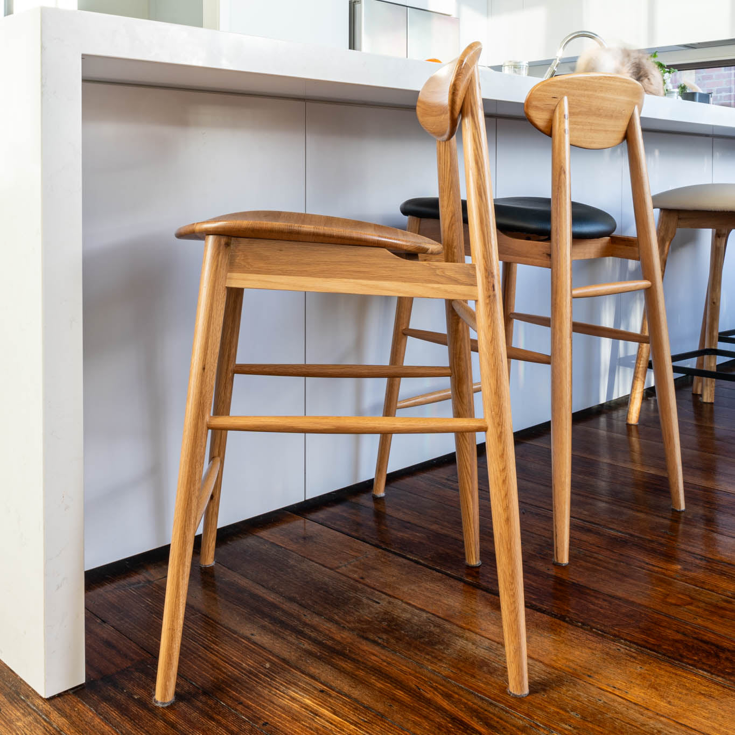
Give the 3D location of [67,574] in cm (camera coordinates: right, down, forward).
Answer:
(-37, 25, 100)

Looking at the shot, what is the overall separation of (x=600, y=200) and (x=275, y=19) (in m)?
2.17

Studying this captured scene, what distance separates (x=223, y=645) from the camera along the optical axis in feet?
3.65

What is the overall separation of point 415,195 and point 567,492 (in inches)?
29.8

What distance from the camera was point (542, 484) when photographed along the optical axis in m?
1.80

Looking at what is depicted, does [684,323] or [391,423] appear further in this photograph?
[684,323]

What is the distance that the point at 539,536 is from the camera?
1.52m

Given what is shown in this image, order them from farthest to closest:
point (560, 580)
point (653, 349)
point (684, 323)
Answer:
point (684, 323), point (653, 349), point (560, 580)

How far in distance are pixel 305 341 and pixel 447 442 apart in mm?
537

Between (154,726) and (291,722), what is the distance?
0.16m

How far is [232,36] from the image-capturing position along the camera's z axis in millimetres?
1053

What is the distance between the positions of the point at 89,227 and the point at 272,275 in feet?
1.51

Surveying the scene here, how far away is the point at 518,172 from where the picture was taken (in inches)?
80.7

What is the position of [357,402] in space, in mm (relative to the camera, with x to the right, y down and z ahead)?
(-22, 75, 1744)

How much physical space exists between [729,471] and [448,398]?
0.71 m

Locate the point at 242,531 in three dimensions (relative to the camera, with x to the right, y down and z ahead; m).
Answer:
(-0.23, 0.31, 1.52)

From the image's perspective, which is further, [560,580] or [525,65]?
[525,65]

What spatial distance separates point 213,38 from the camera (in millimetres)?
1036

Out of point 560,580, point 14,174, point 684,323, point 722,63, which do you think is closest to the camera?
point 14,174

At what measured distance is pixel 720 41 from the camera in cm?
372

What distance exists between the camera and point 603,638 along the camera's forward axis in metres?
1.15

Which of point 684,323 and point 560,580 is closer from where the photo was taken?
point 560,580

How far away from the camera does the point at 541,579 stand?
4.38 feet
